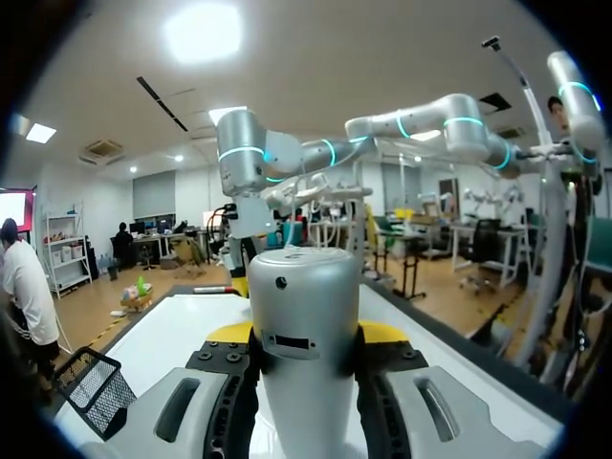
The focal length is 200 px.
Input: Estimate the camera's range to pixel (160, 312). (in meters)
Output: Estimated at 0.379 meters.
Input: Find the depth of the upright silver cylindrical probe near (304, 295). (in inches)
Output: About 2.8 inches.
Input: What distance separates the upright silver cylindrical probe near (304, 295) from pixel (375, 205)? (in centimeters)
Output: Best guess: 468.6 centimeters.
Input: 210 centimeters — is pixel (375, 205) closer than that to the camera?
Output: no
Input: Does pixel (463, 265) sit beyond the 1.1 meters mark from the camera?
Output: yes
